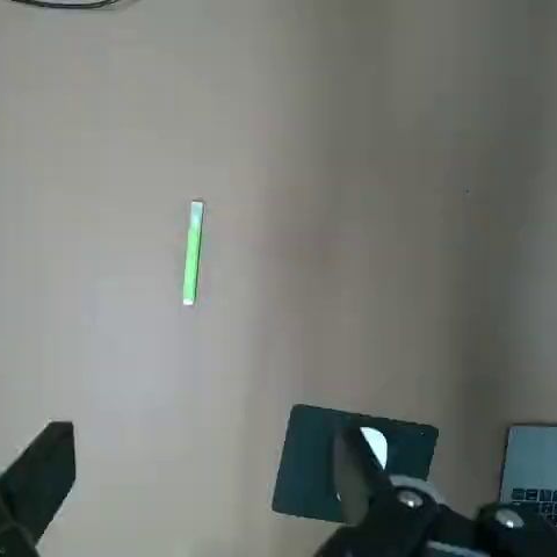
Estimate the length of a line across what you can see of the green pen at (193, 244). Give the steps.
Actual size ~ 13.7 cm
Opposite edges: (188, 305), (197, 200)
Size in pixels = sqrt((197 - 188)**2 + (305 - 200)**2) = 105 px
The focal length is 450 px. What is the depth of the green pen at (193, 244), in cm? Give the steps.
Distance from the camera = focal length * actual size / size in pixels = 450 * 13.7 / 105 = 58.7 cm
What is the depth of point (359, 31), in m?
0.555
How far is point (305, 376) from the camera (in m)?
0.610
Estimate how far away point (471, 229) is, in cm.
58.7
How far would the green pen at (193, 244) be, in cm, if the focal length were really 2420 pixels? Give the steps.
Distance from the camera = focal length * actual size / size in pixels = 2420 * 13.7 / 105 = 315.8 cm
